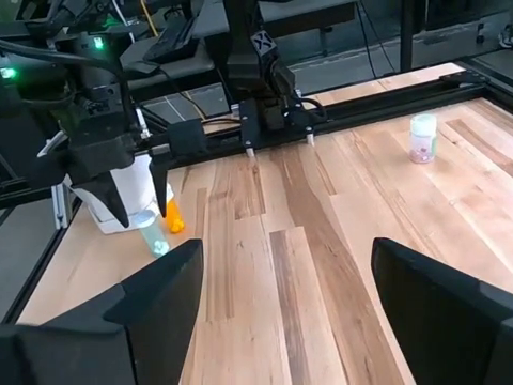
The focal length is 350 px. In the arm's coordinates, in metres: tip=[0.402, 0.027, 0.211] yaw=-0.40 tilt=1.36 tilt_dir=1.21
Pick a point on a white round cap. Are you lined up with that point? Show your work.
White round cap: at (424, 121)
Spot straight below the gripper: below the picture
Gap right in the picture ~ 0.183 m
Gap up in the picture ~ 0.351 m
Picture right, in the arm's axes = (cos(yaw), sin(yaw)) = (cos(-0.40), sin(-0.40)) = (0.921, -0.389)
Picture up, in the arm's axes = (-sin(yaw), cos(yaw)) = (0.389, 0.921)
Move = gap right * picture right + gap up * picture up = 0.183 * (0.921, -0.389) + 0.351 * (0.389, 0.921) = (0.305, 0.252) m
Goal = tip + move = (0.402, 0.027) + (0.305, 0.252) = (0.707, 0.279) m
Length of the move = sqrt(0.305**2 + 0.252**2) = 0.396 m
Lined up (within 0.02 m)? 0.396 >= 0.02, so no
